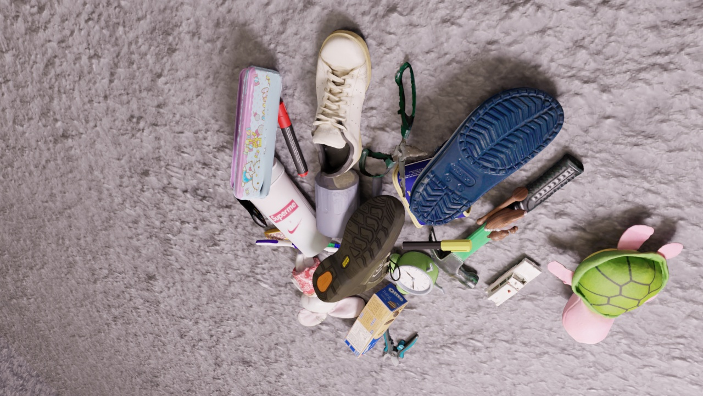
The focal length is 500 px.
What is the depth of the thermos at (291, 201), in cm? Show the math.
Edge pixels: (273, 161), (330, 242)
Actual span across the line of sight ≈ 19.0 cm
Apparent span = √((330 - 273)² + (242 - 161)²) = 99 px
Depth = focal length × actual span / apparent span = 500 × 19.0 / 99 = 96.0 cm
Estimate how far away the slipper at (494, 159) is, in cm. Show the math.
Edge pixels: (412, 213), (554, 98)
Actual span across the line of sight ≈ 26.6 cm
Apparent span = √((554 - 412)² + (213 - 98)²) = 183 px
Depth = focal length × actual span / apparent span = 500 × 26.6 / 183 = 72.7 cm
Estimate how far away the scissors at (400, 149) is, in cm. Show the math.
Edge pixels: (408, 62), (372, 196)
Actual span across the line of sight ≈ 21.9 cm
Apparent span = √((408 - 372)² + (196 - 62)²) = 139 px
Depth = focal length × actual span / apparent span = 500 × 21.9 / 139 = 78.8 cm
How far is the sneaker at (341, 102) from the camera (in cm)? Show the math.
Edge pixels: (348, 30), (335, 173)
Actual span across the line of sight ≈ 22.5 cm
Apparent span = √((348 - 335)² + (173 - 30)²) = 144 px
Depth = focal length × actual span / apparent span = 500 × 22.5 / 144 = 78.1 cm
